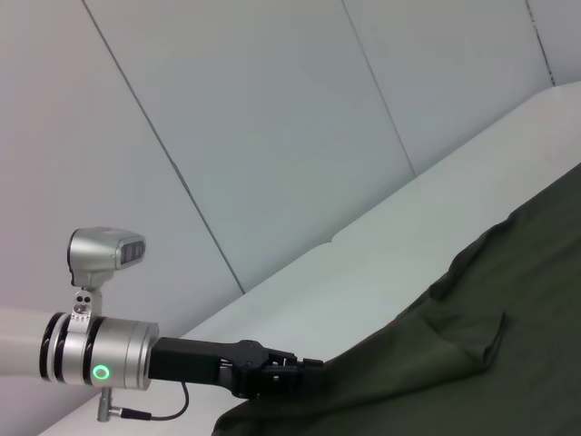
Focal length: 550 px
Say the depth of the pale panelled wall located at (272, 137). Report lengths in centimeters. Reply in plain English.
The camera is 88.9 cm from the pale panelled wall located at (272, 137).
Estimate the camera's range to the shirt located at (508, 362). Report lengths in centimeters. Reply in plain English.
Somewhere near 42.1 cm.
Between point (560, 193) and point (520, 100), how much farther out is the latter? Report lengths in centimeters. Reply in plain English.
About 46.5 cm.
